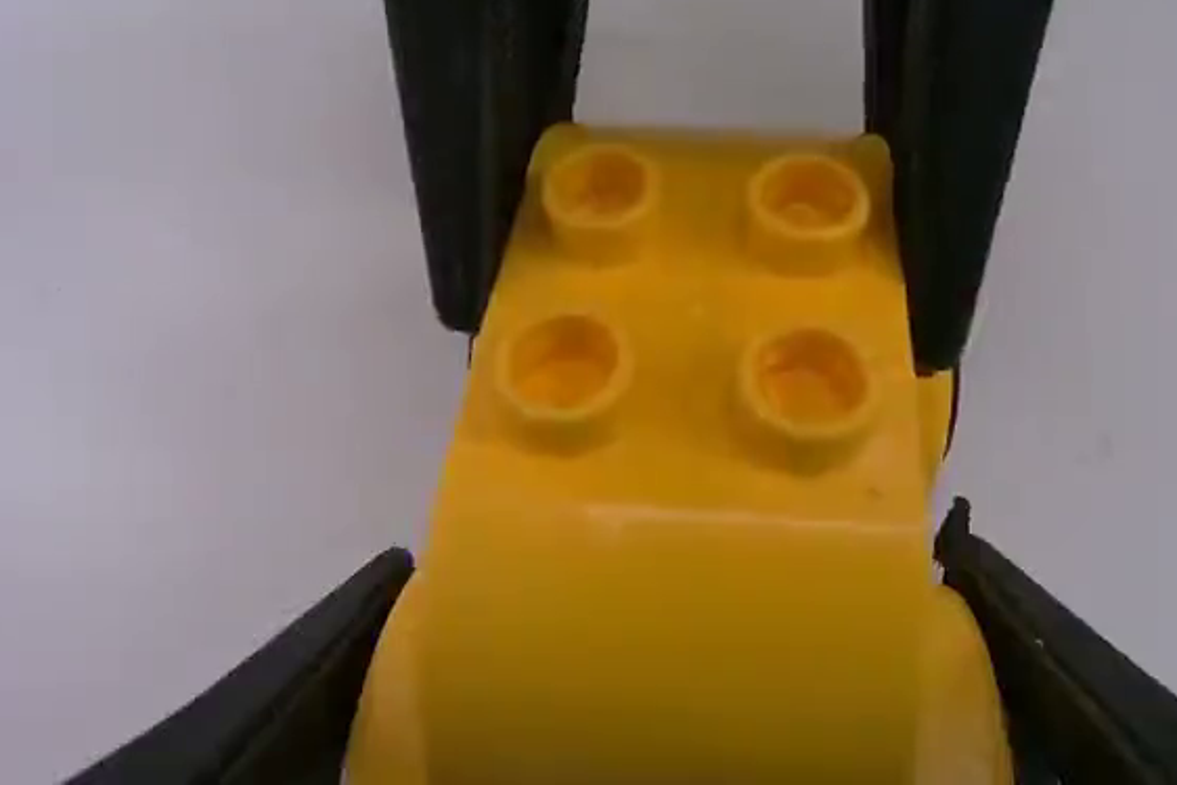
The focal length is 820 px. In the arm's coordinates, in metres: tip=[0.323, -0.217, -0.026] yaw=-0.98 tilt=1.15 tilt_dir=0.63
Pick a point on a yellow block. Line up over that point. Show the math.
Yellow block: pixel (671, 585)
Where the gripper would land: (677, 587)
Gap right in the picture ≈ 0.004 m
Gap up in the picture ≈ -0.014 m
Picture right, in the arm's axes = (cos(yaw), sin(yaw)) = (cos(-0.98), sin(-0.98)) = (0.557, -0.830)
Picture up, in the arm's axes = (-sin(yaw), cos(yaw)) = (0.830, 0.557)
Move = gap right * picture right + gap up * picture up = 0.004 * (0.557, -0.830) + (-0.014) * (0.830, 0.557) = (-0.009, -0.011) m
Target = tip + move = (0.323, -0.217) + (-0.009, -0.011) = (0.314, -0.228) m
Distance to move = sqrt((-0.009)^2 + (-0.011)^2) = 0.014 m
Lined up before moving (within 0.02 m)? 0.014 < 0.02, so yes
